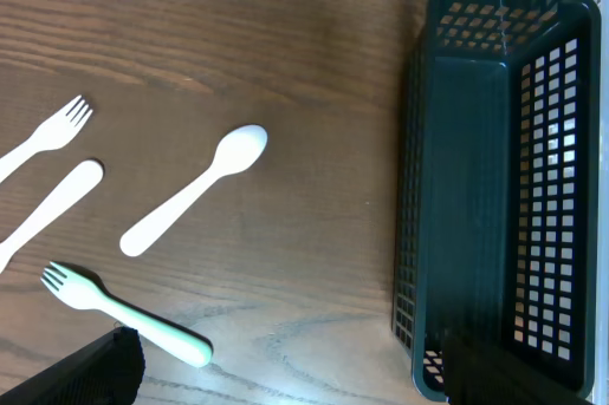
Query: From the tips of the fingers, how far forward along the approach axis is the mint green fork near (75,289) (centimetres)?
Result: 19 cm or so.
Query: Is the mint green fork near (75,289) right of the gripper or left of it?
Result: The mint green fork near (75,289)? left.
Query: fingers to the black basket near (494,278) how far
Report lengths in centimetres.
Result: approx 32 cm
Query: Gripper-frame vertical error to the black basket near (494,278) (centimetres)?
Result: For the arm to point straight at the black basket near (494,278), its up/down shift in the gripper's own frame is 13 cm down.
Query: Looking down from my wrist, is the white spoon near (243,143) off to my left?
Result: Yes.
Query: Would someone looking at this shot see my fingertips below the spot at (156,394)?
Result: No.
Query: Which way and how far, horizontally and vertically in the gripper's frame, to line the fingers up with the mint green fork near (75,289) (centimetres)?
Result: It's 18 cm left and 13 cm down in the gripper's frame.
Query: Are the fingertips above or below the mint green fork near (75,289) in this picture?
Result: In the picture, the fingertips are below the mint green fork near (75,289).
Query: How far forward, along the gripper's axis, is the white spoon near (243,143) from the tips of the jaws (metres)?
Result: Still 0.26 m.
